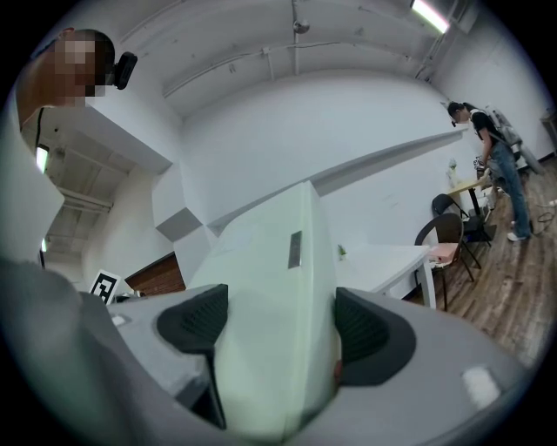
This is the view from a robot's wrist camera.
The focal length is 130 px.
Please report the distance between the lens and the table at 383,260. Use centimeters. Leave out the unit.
65.7
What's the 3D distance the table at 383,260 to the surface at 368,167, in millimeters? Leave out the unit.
981
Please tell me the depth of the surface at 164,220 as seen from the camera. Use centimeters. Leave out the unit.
91.0
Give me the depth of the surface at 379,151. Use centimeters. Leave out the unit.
101.1
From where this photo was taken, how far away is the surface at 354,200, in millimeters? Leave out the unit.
1119
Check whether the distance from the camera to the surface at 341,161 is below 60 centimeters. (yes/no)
No.
